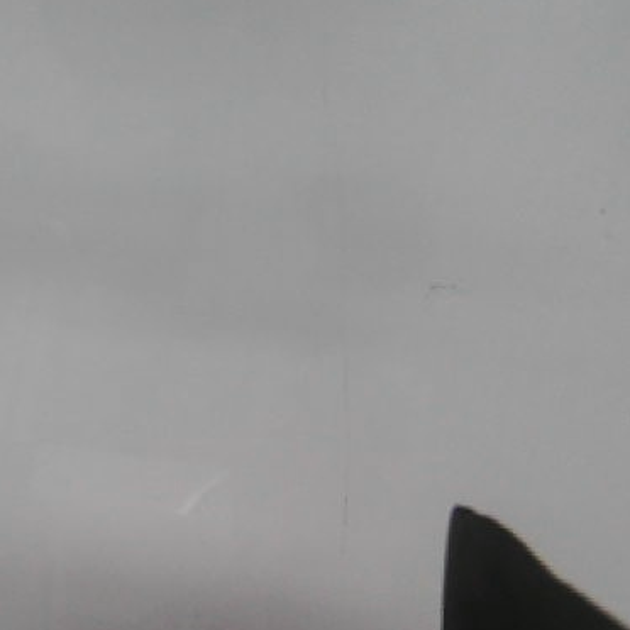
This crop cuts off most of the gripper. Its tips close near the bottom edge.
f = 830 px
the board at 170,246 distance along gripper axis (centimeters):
19
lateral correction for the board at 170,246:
left
